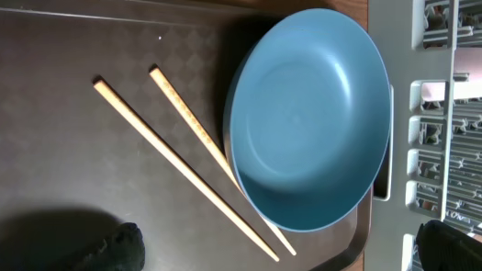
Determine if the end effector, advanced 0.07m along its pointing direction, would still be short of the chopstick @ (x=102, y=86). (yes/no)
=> Yes.
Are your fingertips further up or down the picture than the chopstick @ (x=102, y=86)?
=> Down.
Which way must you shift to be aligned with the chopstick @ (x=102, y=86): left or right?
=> left
